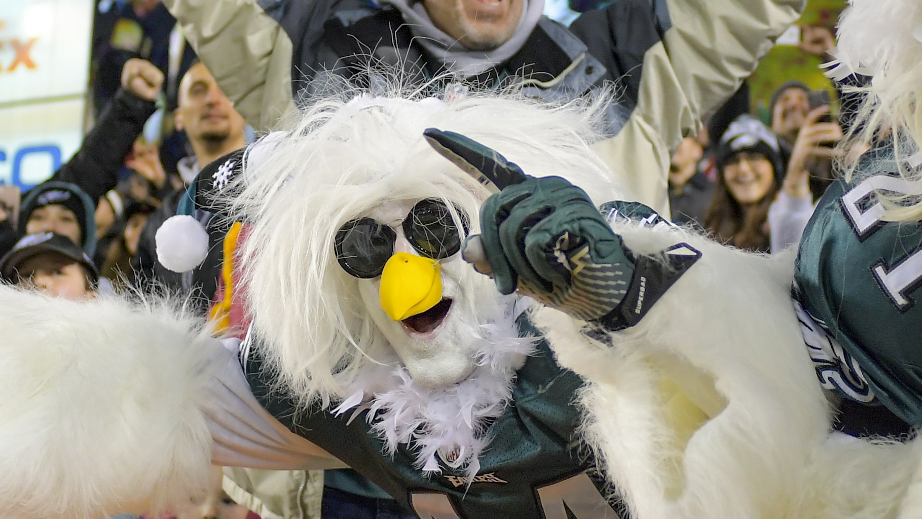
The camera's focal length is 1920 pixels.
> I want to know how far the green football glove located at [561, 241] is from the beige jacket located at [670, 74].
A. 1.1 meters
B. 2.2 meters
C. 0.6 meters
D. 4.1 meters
A.
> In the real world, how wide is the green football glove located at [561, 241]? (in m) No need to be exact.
0.1 meters
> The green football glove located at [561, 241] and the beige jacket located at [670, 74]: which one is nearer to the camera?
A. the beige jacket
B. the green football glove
B.
